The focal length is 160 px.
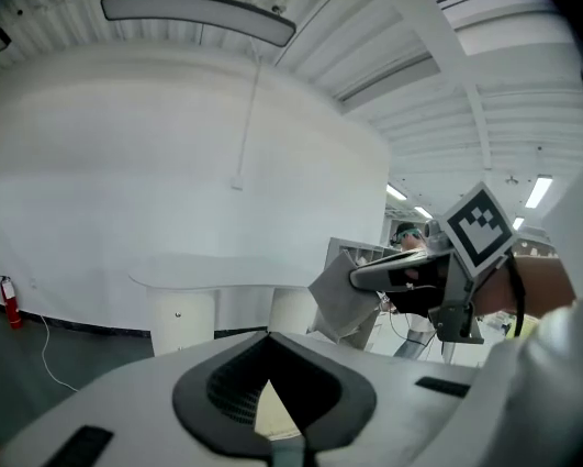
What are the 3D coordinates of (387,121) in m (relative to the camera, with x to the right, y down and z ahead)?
(1.285, -1.485, 1.895)

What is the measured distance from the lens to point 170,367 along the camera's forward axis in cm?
4.8

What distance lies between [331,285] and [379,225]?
2.306m

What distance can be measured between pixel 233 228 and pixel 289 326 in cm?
83.1

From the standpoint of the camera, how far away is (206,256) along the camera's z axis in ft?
3.654

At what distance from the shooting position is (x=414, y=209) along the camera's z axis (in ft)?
16.549

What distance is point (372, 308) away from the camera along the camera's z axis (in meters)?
0.202

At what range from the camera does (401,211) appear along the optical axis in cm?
544.9

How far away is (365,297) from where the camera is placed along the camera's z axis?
20.9 cm

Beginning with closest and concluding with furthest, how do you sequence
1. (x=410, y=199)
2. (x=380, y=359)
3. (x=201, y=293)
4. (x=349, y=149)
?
(x=380, y=359), (x=201, y=293), (x=349, y=149), (x=410, y=199)

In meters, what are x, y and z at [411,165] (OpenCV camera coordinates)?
(2.280, -1.313, 2.795)

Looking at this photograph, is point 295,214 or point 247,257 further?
point 295,214

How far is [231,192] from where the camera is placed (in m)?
1.196

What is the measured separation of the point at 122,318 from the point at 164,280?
0.903 metres

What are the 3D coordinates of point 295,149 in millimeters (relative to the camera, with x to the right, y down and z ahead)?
(52, -760, 1454)

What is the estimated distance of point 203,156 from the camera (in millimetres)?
1068

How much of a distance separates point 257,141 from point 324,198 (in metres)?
0.820

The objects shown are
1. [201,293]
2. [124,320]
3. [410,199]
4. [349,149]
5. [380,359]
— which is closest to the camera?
[380,359]

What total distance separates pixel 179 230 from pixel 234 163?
0.652 metres

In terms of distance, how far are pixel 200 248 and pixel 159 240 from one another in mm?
304

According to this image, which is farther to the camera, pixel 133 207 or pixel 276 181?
pixel 276 181

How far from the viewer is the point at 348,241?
177.1cm

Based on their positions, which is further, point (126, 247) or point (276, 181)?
point (276, 181)
